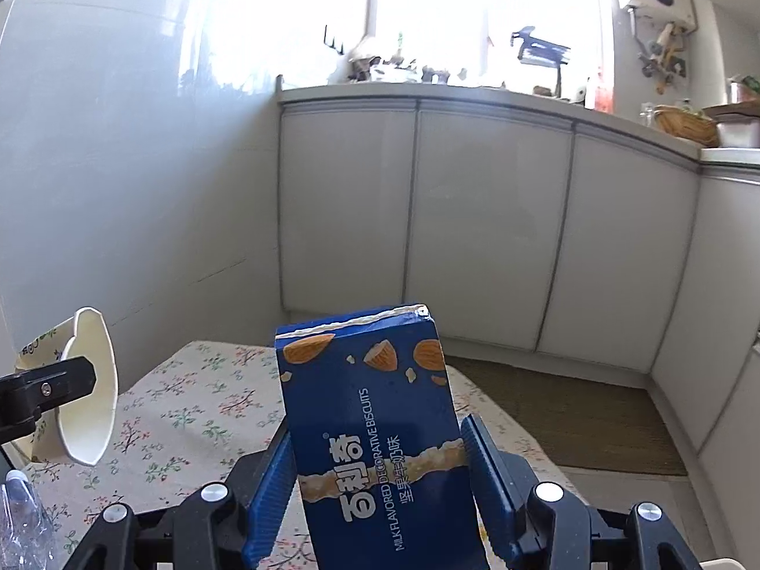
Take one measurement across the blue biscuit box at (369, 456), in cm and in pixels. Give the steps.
Real size: about 5.0 cm
Endpoints: (297, 471), (460, 438)
Size in pixels = sqrt((460 - 297)^2 + (471 - 438)^2) = 166 px
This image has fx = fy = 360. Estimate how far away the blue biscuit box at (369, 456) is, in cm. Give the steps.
Distance from the camera = focal length * real size / size in pixels = 360 * 5.0 / 166 = 10.8 cm
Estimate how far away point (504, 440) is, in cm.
44.7
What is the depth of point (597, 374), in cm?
93.9
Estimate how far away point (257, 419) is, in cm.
38.7
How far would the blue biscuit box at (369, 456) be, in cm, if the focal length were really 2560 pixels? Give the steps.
Distance from the camera = focal length * real size / size in pixels = 2560 * 5.0 / 166 = 77.1 cm
